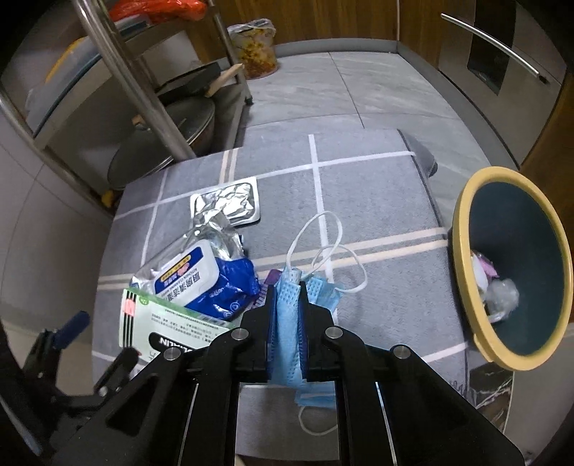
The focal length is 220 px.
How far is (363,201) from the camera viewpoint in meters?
0.239

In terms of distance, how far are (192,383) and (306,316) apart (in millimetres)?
54

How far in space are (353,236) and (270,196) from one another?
0.363 feet

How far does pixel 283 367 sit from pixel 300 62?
1.305 metres

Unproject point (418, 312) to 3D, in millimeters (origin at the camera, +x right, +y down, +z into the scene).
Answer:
(125, 73, 177)

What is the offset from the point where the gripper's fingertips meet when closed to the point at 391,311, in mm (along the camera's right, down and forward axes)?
(97, 34, 55)

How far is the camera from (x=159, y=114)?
0.255m

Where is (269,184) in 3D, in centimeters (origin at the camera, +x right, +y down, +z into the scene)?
(-2.3, -6.6, 27.4)

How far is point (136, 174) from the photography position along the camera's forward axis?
0.368 m

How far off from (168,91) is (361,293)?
28.93 inches

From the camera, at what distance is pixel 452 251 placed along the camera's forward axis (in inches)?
6.88

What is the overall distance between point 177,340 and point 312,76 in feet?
3.534

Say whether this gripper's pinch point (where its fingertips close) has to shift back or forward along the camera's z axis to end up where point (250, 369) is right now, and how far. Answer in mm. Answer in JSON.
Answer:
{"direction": "back", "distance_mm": 66}

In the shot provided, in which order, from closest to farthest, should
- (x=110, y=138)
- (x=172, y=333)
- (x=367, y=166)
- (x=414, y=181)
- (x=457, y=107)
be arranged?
1. (x=172, y=333)
2. (x=414, y=181)
3. (x=367, y=166)
4. (x=110, y=138)
5. (x=457, y=107)

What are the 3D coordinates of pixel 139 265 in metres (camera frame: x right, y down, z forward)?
(-0.211, 0.041, 0.262)

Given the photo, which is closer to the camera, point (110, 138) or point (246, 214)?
point (246, 214)

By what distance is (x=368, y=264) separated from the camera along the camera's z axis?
0.209 meters

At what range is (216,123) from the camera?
0.569m

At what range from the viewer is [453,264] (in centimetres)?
18.4

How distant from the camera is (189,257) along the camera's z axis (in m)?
0.222

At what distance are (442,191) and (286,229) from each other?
0.480m

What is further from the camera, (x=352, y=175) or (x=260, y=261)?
(x=352, y=175)

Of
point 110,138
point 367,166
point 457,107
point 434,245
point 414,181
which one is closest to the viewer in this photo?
point 434,245

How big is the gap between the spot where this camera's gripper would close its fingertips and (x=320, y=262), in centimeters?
9.7

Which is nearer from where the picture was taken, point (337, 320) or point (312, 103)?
point (337, 320)

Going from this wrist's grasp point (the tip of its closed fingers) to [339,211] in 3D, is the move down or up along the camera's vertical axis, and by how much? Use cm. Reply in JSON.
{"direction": "up", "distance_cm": 6.5}

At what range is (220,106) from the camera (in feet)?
2.025
